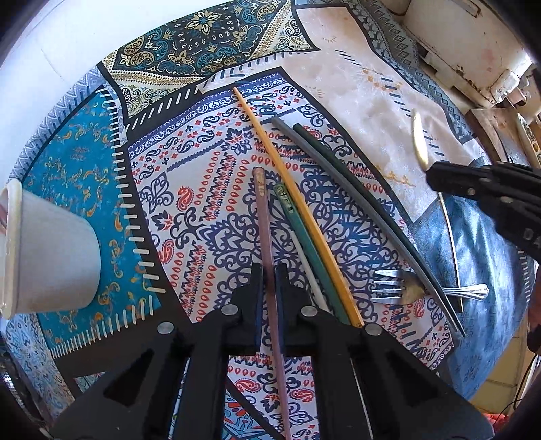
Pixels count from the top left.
<question>Is the spot at pixel x=157, y=200 in excess of 8 centimetres from the lens? Return a boolean.</question>
<answer>True</answer>
<question>What's the length of the vector from the spot at pixel x=406, y=243 to the spot at pixel x=398, y=115?</question>
<answer>13.5 centimetres.</answer>
<question>Let me know the depth of the spot at pixel x=398, y=115.</question>
<answer>16.5 centimetres.</answer>
<question>Ranking the spot at pixel x=187, y=86 and the spot at pixel x=221, y=221 by distance from the camera, which comes out farther?</question>
<answer>The spot at pixel x=187, y=86.</answer>
<question>How far from the camera would you say the spot at pixel x=244, y=335 is?</question>
<answer>6.9 centimetres.</answer>
